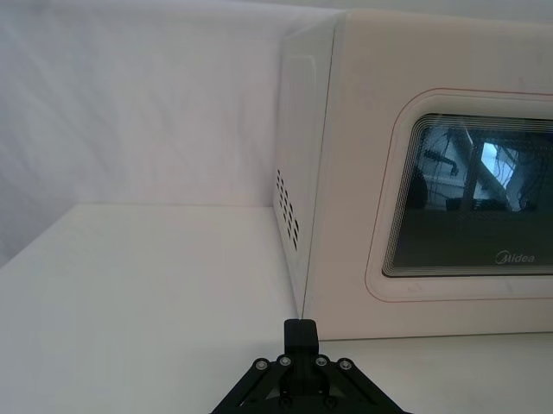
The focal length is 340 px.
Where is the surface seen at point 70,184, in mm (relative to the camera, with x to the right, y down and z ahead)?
(-323, -35, 525)

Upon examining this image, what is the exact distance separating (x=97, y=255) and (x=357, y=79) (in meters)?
0.357

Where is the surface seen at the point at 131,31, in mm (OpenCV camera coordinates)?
(-193, -230, 443)

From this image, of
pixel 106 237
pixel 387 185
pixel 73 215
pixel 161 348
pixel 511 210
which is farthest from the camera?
pixel 73 215

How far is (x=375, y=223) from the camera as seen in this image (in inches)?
9.39

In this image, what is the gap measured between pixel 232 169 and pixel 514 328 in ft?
1.326

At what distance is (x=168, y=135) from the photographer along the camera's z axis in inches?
19.98

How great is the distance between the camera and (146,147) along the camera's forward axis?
51.2cm

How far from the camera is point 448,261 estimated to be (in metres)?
0.267

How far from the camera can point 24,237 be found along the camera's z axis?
55.2 centimetres

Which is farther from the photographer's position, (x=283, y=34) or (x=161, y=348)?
(x=283, y=34)

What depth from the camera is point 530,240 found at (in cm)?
26.7

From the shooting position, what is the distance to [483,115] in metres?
0.215

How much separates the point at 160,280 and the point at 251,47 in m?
0.324

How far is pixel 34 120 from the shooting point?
48.1 centimetres

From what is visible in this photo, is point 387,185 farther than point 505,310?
No

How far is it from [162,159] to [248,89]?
0.553 feet

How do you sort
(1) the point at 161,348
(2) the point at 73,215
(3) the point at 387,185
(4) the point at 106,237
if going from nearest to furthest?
(3) the point at 387,185 → (1) the point at 161,348 → (4) the point at 106,237 → (2) the point at 73,215

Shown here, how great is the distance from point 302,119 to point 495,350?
258 mm

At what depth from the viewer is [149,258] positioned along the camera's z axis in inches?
15.93

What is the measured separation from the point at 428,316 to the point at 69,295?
335 mm

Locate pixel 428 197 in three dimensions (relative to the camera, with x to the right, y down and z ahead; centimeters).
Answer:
(10.5, -0.6, 24.1)

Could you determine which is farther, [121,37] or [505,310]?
[121,37]
